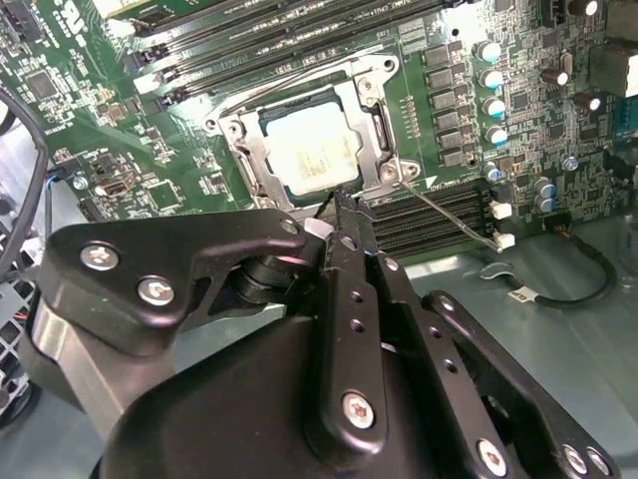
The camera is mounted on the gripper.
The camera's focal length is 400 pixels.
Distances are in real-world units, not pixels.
straight-line distance the spot at [521, 158] to the spot at [615, 372] ... 0.110 metres.
spatial distance the spot at [190, 304] to the spot at [190, 245] ... 0.016 metres.
foreground pick, the spot at [180, 256] vs the spot at [521, 158] ... The spot at [180, 256].
Distance (the spot at [204, 38], the spot at [332, 21]) ... 0.059 metres.
estimated depth of the spot at [332, 21] ... 0.177 metres.
the spot at [190, 304] distance to camera ... 0.072 metres.
the spot at [615, 372] range from camera ... 0.159 metres.
viewer distance to the spot at [204, 38] ... 0.181 metres.
